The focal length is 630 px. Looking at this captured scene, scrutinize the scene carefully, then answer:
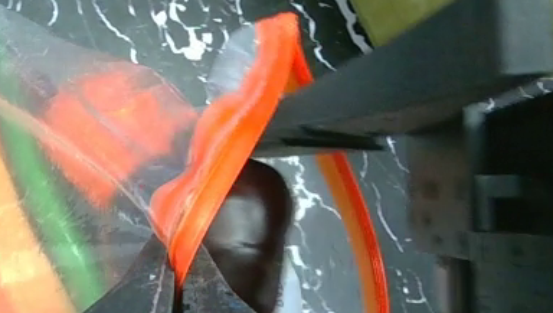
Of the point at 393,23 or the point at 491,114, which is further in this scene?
the point at 393,23

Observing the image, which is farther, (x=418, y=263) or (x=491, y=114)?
(x=418, y=263)

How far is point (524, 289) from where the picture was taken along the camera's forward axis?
14.8cm

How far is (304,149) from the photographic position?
202mm

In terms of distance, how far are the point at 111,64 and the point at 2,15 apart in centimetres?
7.0

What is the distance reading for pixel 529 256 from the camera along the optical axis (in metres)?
0.146

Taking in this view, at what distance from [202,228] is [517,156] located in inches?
3.52

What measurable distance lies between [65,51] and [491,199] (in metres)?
0.275

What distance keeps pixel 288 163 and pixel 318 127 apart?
0.254 m

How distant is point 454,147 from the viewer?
18.2 centimetres

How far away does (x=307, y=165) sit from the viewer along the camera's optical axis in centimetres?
43.7

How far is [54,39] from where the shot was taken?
1.187 ft

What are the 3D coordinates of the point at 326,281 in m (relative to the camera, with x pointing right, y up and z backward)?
(0.032, -0.085, -0.431)

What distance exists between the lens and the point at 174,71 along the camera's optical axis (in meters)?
0.399

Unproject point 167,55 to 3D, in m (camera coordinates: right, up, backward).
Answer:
(-0.071, 0.065, -0.398)

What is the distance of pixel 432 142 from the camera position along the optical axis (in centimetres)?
19.6

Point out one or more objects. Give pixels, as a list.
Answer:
- red-orange zipper (231, 136)
